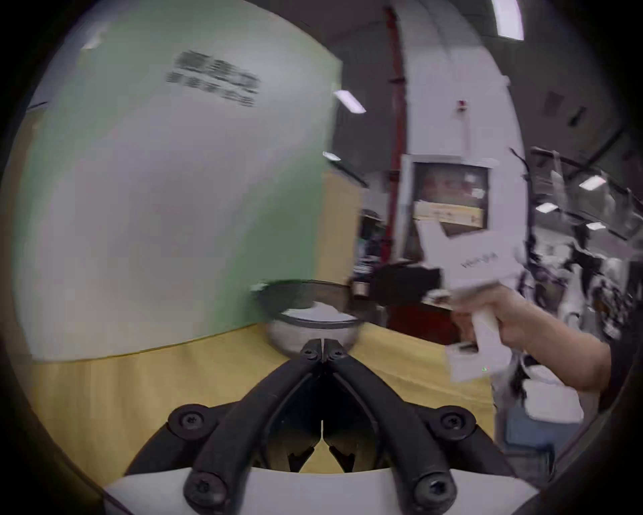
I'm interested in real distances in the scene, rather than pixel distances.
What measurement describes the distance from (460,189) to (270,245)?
1.187m

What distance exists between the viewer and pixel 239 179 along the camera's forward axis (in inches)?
20.47

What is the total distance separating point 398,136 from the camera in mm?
1407

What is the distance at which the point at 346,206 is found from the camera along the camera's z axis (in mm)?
1081

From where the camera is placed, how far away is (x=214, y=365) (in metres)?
0.374

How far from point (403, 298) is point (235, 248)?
0.511 metres

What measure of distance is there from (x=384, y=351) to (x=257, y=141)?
80.5 centimetres

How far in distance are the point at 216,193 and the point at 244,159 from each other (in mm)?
148

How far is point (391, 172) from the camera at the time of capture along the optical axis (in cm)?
150.2

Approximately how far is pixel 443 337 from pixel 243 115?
157.7 cm

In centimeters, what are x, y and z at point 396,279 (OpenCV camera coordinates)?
(8.4, 2.4, 20.5)

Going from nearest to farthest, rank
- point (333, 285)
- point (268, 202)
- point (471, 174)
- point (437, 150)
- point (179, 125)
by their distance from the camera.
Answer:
point (179, 125) → point (268, 202) → point (333, 285) → point (471, 174) → point (437, 150)

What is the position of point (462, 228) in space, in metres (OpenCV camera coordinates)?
(0.888, -0.188, 0.981)

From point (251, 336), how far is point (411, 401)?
1.597 feet

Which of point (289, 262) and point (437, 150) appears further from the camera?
point (437, 150)

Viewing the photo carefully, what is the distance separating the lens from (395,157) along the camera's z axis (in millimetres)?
1466

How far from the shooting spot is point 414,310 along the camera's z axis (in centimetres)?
118.0

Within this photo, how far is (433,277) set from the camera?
0.181m

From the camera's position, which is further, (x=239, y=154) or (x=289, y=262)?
(x=289, y=262)

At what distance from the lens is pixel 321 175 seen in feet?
2.705

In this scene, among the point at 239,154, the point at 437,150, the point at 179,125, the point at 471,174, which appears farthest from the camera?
the point at 437,150

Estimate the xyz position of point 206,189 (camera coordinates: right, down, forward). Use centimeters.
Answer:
(-31.9, -19.0, 44.2)

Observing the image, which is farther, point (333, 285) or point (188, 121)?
point (333, 285)
